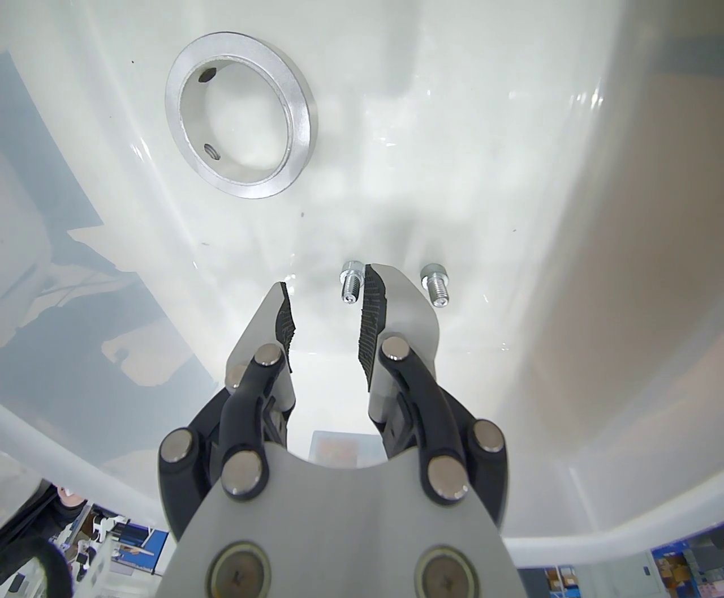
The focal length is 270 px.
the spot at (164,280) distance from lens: 153 mm
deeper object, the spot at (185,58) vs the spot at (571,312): the spot at (571,312)
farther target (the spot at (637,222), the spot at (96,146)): the spot at (96,146)
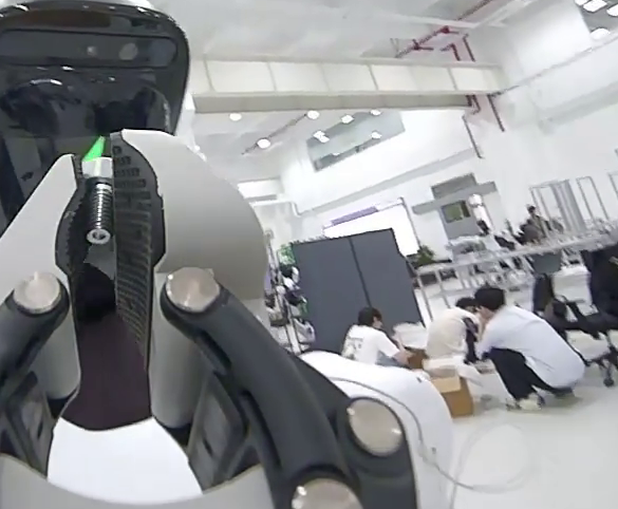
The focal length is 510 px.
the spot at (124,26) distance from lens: 261 mm
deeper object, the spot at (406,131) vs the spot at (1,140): the spot at (406,131)
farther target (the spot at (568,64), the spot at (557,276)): the spot at (568,64)
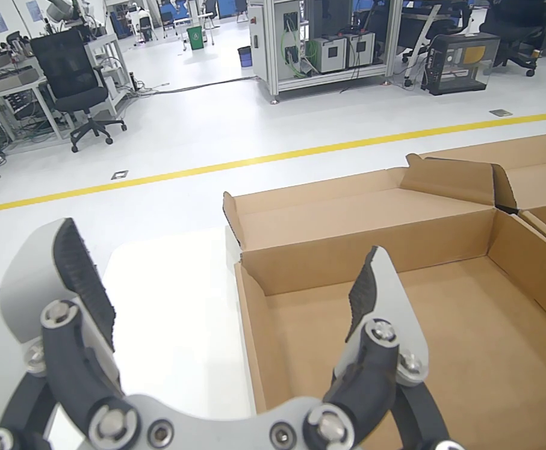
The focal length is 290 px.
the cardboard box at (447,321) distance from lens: 331 mm
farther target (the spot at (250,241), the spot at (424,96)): the spot at (424,96)
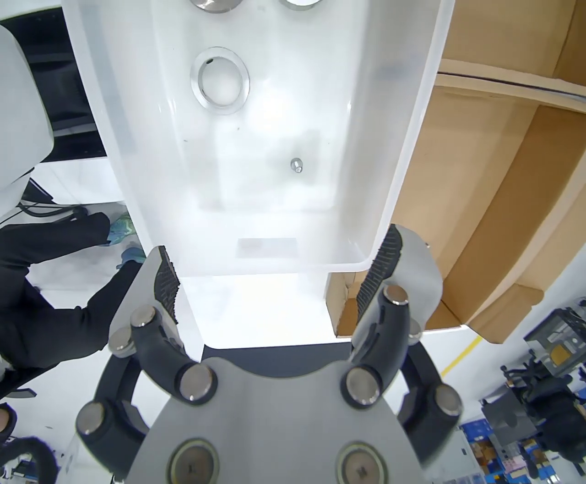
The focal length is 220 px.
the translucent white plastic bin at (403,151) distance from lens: 143 mm
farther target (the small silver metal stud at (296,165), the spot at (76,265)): the spot at (76,265)
